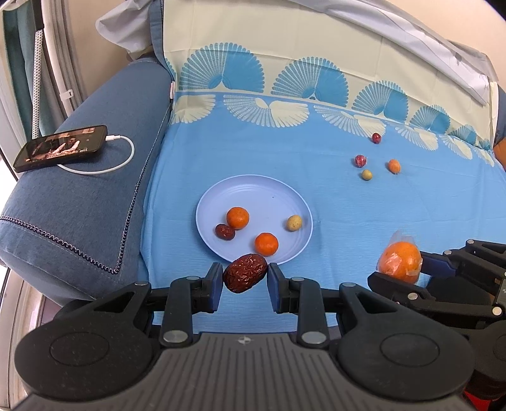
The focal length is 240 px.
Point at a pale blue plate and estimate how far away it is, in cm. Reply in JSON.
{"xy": [253, 196], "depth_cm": 44.7}
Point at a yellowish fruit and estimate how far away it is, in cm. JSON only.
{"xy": [293, 223], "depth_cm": 39.2}
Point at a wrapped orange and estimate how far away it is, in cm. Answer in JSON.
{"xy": [401, 261], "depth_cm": 14.2}
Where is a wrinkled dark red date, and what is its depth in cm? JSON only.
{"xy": [245, 272], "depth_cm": 13.7}
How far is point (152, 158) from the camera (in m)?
0.47
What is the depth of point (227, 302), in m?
0.32
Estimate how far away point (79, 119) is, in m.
0.33
